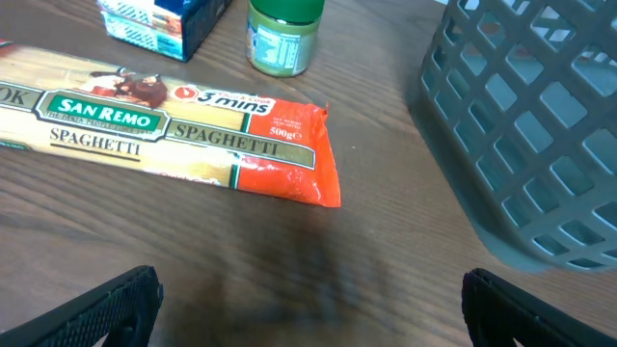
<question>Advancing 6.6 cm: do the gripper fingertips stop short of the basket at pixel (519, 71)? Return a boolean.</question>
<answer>True</answer>
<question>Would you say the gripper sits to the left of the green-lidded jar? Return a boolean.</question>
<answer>False</answer>
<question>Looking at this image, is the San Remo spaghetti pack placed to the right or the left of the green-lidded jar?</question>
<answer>Left</answer>
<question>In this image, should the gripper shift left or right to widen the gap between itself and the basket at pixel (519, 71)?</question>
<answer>Left</answer>
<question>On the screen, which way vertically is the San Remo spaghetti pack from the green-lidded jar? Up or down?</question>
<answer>Down</answer>
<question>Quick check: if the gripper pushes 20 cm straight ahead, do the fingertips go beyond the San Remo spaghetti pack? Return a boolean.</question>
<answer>True</answer>
